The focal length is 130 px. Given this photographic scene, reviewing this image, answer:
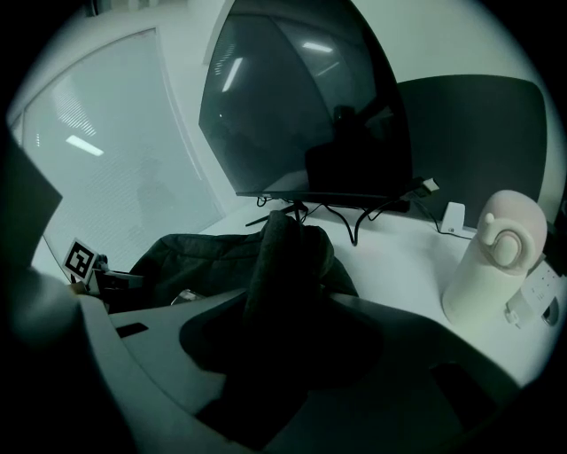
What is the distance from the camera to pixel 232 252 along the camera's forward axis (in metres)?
0.232

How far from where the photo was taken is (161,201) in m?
0.577

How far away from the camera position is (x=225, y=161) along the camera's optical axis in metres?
0.438

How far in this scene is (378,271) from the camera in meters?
0.173

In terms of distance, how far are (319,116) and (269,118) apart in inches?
3.48

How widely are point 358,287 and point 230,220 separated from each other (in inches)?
24.55

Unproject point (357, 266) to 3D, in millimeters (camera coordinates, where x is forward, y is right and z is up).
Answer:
(198, 121, -68)

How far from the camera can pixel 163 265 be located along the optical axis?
202 millimetres

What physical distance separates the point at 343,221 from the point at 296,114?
9.82 inches

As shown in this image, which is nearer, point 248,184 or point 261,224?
point 248,184

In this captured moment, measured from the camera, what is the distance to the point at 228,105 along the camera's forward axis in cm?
21.5

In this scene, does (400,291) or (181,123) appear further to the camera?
(181,123)

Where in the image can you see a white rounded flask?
(492, 258)

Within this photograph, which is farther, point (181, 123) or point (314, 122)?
point (181, 123)

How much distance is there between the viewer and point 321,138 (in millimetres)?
137

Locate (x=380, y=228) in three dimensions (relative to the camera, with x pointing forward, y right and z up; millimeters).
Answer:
(241, 199, -7)

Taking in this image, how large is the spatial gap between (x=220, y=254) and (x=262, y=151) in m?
0.209

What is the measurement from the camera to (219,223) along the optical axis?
0.706m
